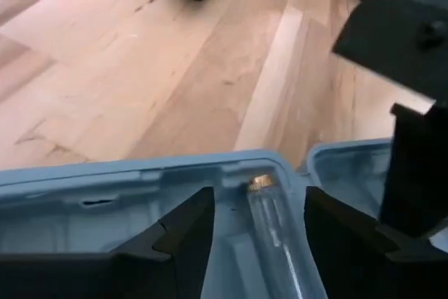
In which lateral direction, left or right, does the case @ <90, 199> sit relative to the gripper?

left

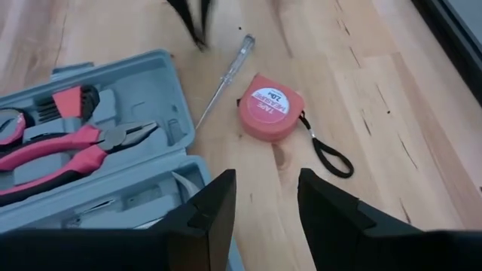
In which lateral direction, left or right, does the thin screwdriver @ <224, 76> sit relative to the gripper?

left

